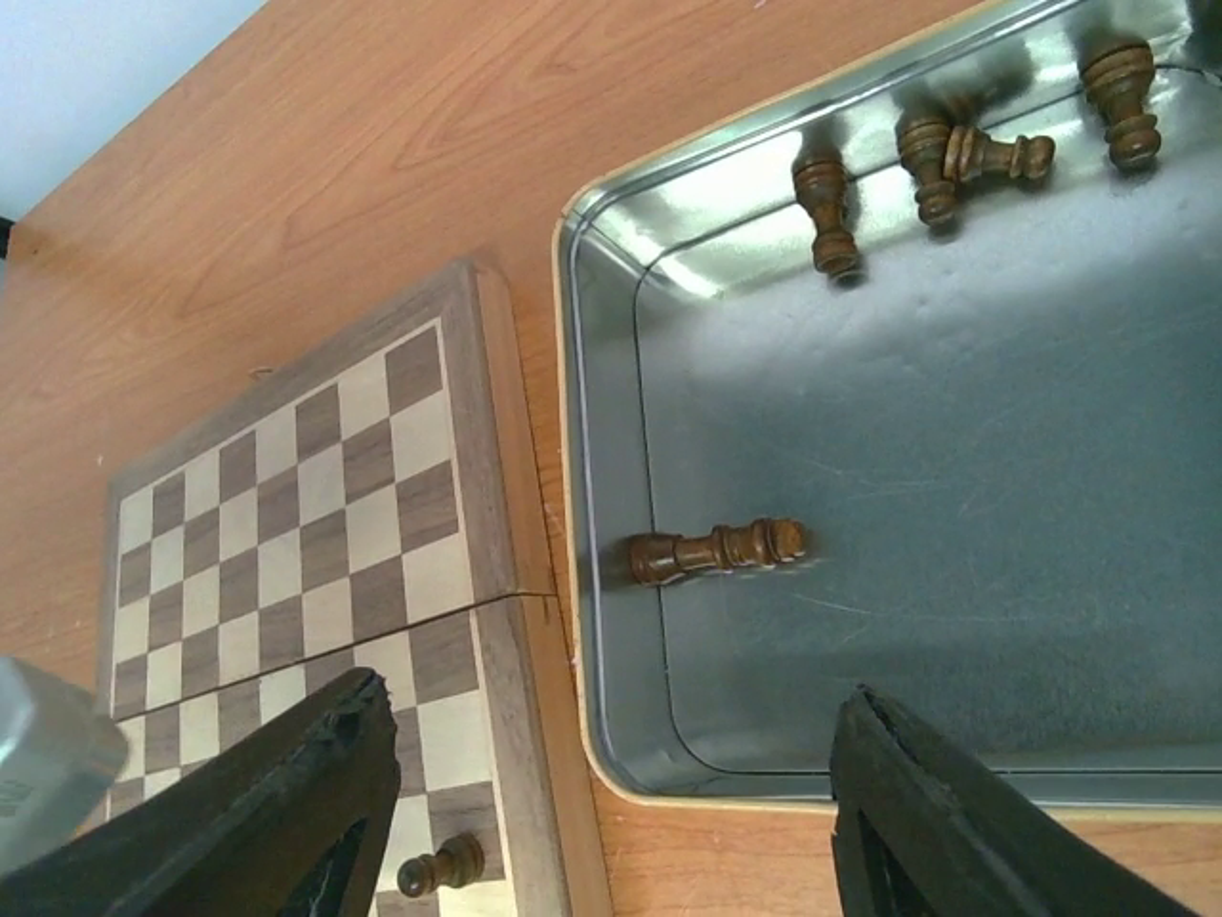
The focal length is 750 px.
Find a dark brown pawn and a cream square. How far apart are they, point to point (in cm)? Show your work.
Dark brown pawn: at (1117, 77), depth ≈ 19.6 cm
Cream square: at (451, 721), depth ≈ 26.2 cm
Difference across the image ≈ 27.1 cm
Depth difference = 26.2 - 19.6 = 6.6 cm
Total distance = √(difference across the image² + depth difference²) = √(27.1² + 6.6²) = 27.9 cm
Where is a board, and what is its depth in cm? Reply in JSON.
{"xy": [346, 520], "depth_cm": 31.3}
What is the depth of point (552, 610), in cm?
27.1
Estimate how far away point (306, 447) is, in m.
0.34
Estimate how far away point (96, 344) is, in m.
0.54
